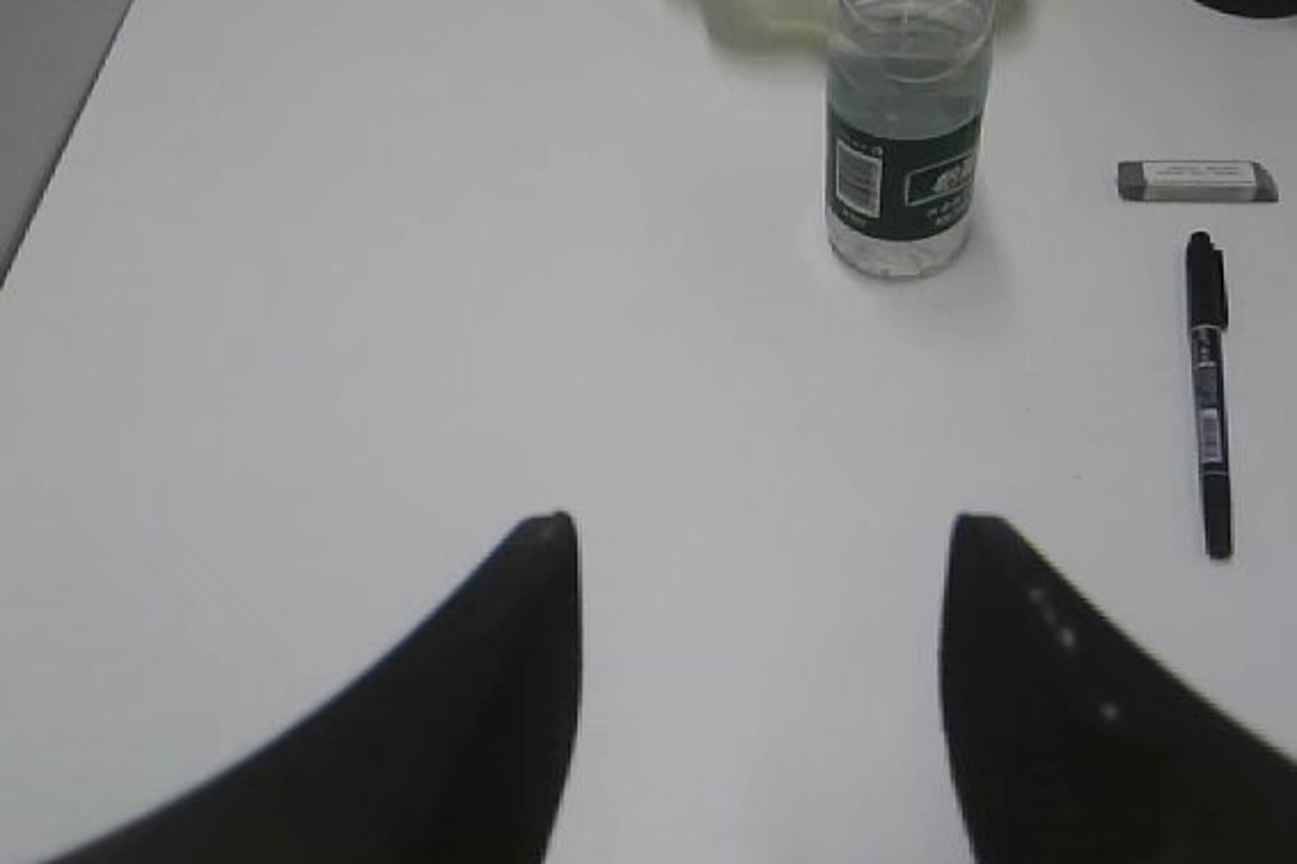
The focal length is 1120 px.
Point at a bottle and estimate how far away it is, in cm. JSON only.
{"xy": [913, 1], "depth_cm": 36.5}
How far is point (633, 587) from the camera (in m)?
0.38
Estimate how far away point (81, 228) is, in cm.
50.5
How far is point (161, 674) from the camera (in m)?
0.37
